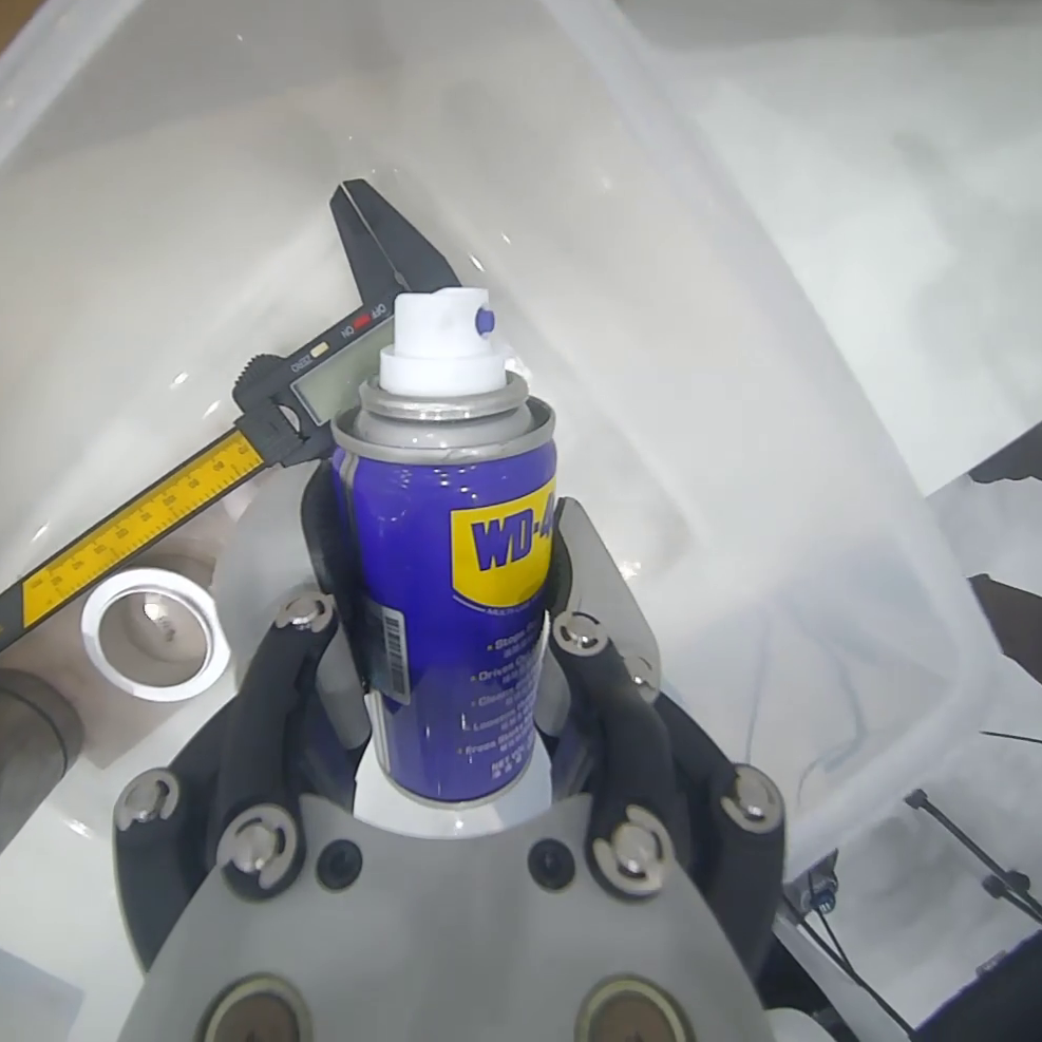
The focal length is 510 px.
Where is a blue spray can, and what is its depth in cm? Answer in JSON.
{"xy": [442, 462], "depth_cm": 9.2}
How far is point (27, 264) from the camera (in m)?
0.15
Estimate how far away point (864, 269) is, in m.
0.17
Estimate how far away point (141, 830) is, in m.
0.07
